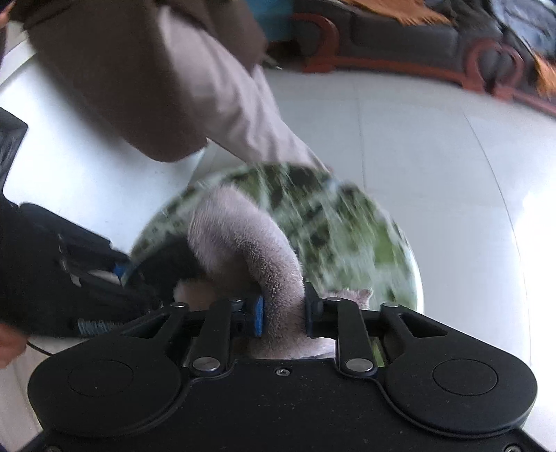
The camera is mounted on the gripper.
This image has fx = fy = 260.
how far away is point [470, 207] from the camera in this shot
Use mm. Tell me briefly. Approximately 732 millimetres.
Estimate how far point [456, 245] lies from point [168, 130] in the physical scene. Use mm. Tell me briefly. Best guess: 851 millimetres.
how far past point [187, 94] is point [195, 139], depth-wise
Use mm. Answer in a sentence. Point [195, 139] is farther by 90 millimetres.
From the camera's point of view, is point [176, 192] or point [456, 245] farther away? Tell me briefly. Point [176, 192], I'd say.
Which one is less deep in the scene, point [302, 57] or point [168, 130]? Answer in a sentence. Point [168, 130] is closest.
